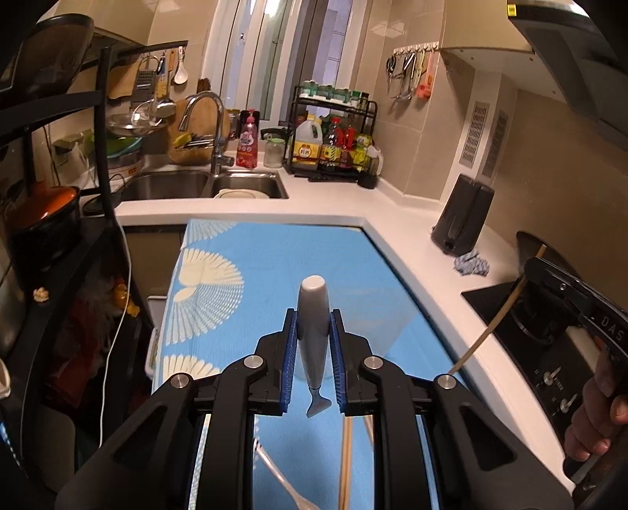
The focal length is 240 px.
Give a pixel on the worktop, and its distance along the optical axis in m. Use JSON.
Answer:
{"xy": [424, 251], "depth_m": 0.659}

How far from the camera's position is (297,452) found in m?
0.246

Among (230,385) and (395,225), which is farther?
(395,225)

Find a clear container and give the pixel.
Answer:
(377,314)

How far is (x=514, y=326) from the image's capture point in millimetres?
429

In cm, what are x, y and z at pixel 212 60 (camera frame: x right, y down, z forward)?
(-51.0, -98.2, 83.7)

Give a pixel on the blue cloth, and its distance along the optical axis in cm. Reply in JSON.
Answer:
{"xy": [243, 251], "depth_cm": 57.8}

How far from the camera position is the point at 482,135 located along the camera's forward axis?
2.279 ft

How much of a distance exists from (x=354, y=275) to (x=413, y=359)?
0.253 meters

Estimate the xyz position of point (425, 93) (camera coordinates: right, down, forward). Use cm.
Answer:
(41.4, -60.1, 68.0)

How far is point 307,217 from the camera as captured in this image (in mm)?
731

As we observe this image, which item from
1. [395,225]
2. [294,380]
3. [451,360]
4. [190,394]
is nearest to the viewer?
[190,394]

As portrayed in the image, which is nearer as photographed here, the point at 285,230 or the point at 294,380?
the point at 294,380

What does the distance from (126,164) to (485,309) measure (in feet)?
4.552

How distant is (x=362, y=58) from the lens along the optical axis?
3.042 ft

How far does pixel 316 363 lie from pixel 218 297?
37.8 cm

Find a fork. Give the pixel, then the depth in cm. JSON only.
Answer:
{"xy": [313, 334], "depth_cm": 11.3}

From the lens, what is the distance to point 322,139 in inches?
39.43

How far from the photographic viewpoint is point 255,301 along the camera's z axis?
0.465m

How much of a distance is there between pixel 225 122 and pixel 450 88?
961 millimetres

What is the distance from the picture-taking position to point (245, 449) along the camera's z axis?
0.136ft
